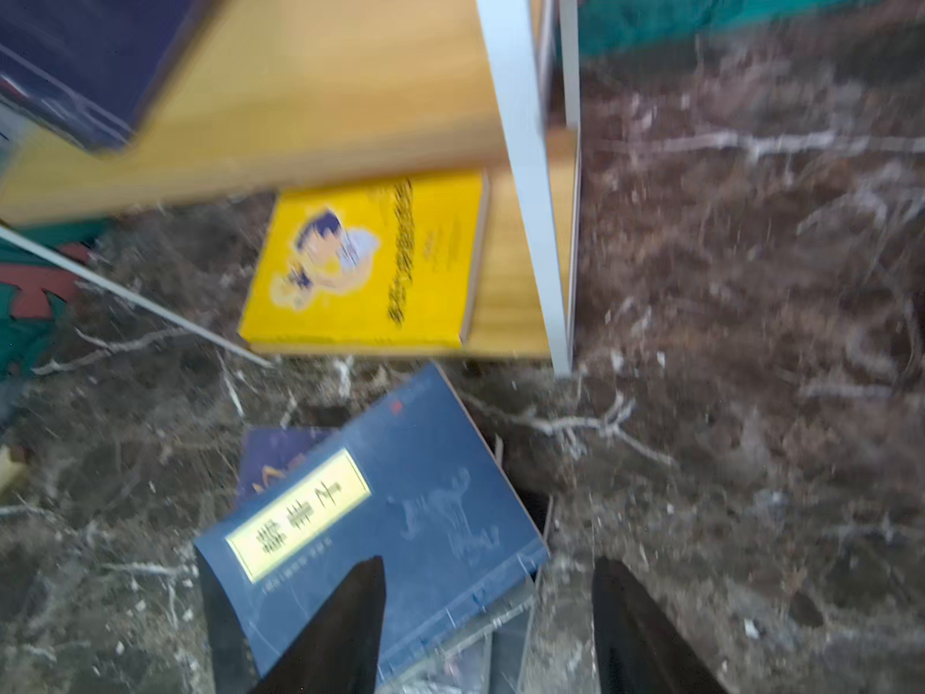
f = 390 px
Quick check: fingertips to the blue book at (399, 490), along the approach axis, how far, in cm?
12.2

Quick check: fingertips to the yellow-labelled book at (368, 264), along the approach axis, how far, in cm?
25.8

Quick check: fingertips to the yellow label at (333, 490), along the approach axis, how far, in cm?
12.6

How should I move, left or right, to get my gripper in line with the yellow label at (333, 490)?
left

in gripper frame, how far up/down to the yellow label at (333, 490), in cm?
down: 9.6

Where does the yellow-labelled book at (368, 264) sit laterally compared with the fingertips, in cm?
left: 9.9

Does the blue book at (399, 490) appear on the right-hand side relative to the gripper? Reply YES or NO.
NO.

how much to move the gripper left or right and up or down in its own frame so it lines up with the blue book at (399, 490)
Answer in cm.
left: 5.5; down: 9.2

